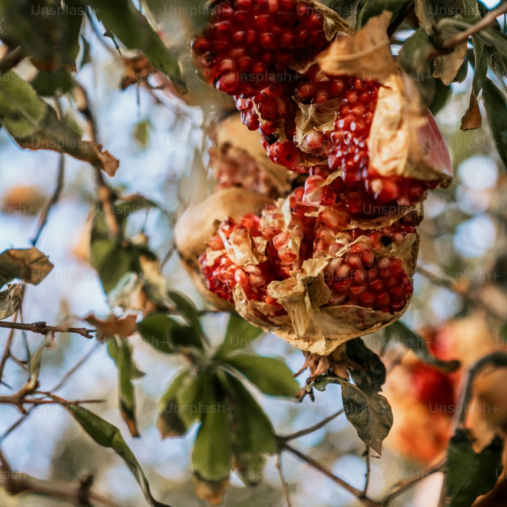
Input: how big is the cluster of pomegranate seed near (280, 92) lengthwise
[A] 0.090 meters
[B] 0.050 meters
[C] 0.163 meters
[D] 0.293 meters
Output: A
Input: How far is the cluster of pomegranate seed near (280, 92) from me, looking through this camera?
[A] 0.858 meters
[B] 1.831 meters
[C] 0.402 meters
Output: C
